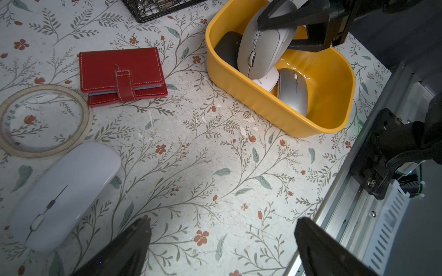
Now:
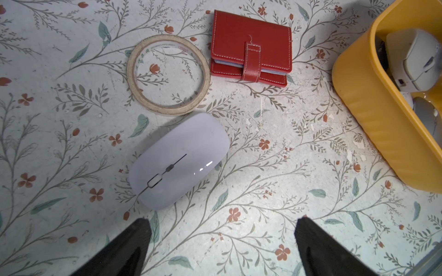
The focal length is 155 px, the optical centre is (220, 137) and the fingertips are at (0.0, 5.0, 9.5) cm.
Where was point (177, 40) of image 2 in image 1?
[46, 88]
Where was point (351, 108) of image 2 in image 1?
[231, 94]
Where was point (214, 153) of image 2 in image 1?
[100, 174]
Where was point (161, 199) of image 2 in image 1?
[52, 237]
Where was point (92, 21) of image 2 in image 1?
out of view
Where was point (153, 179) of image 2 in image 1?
[35, 222]
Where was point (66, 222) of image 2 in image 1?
out of view
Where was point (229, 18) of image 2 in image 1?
[94, 56]
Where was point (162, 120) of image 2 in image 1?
[47, 163]
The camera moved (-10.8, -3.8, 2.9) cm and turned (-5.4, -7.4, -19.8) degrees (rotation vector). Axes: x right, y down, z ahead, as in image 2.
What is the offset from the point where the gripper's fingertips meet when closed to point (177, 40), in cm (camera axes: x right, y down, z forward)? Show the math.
Same point in image 1: (46, 88)
Lens distortion: small
Corrected for the turn = (46, 88) rotated by (5.4, 7.4, 19.8) degrees = (105, 29)
Shift in x = 105 - 177 = -72 px
Pixels from centre = 105 - 220 = -115 px
Depth = (focal length * move right - pixels from centre * move ahead) / shift = (155 * (-10.8) - (-115) * 2.9) / (-72) = (-1674 - (-333.5)) / (-72) = -1340.5 / (-72) = 18.6 cm
Right of the camera ~ -5.2 cm
Down from the camera ~ -10.9 cm
Offset = (right, down, depth) - fingertips = (-5.2, -10.9, 18.6) - (0.0, 5.0, 9.5) = (-5.2, -15.9, 9.1) cm
Between the fingers? no
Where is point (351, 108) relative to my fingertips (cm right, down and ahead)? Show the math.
Same point in image 1: (231, 94)
Lens distortion: small
Corrected for the turn = (231, 94) rotated by (5.4, 7.4, 19.8) degrees = (269, 87)
Shift in x = 269 - 351 = -82 px
Pixels from centre = 269 - 220 = 49 px
Depth = (focal length * move right - pixels from centre * move ahead) / shift = (155 * (-10.8) - 49 * 2.9) / (-82) = (-1674 - 142.1) / (-82) = -1816.1 / (-82) = 22.1 cm
Right of the camera ~ 18.7 cm
Down from the camera ~ -3.9 cm
Offset = (right, down, depth) - fingertips = (18.7, -3.9, 22.1) - (0.0, 5.0, 9.5) = (18.7, -8.9, 12.6) cm
Between the fingers? no
